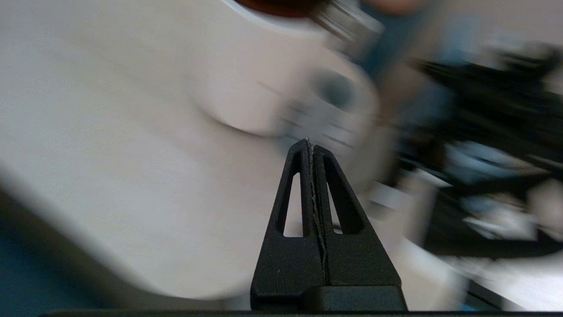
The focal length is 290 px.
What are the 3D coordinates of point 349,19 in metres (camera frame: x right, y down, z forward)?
(0.088, -0.187, 0.374)

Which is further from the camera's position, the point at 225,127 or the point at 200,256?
the point at 225,127

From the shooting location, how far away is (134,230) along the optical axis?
418 millimetres

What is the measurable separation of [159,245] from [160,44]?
43.2 cm

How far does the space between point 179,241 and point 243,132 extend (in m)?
0.235

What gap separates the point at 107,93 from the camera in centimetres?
52.0

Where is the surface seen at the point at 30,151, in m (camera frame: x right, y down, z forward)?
(-0.382, -0.017, 0.432)

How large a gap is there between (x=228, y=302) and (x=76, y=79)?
0.472 meters

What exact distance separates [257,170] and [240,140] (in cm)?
7.0

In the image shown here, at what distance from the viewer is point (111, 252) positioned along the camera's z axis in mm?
395

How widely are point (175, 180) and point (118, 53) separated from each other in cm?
30.9

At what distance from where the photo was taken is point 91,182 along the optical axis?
0.434 metres

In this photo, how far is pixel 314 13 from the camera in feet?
1.250

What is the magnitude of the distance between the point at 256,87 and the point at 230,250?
0.256 meters

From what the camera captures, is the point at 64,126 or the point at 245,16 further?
the point at 64,126

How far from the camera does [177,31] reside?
652mm

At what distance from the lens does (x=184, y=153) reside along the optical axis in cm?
50.3

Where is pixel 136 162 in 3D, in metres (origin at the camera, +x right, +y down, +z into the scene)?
(-0.239, 0.000, 0.470)

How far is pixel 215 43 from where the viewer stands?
1.319ft

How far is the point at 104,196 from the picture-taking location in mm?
429

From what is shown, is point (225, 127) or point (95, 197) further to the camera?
point (225, 127)
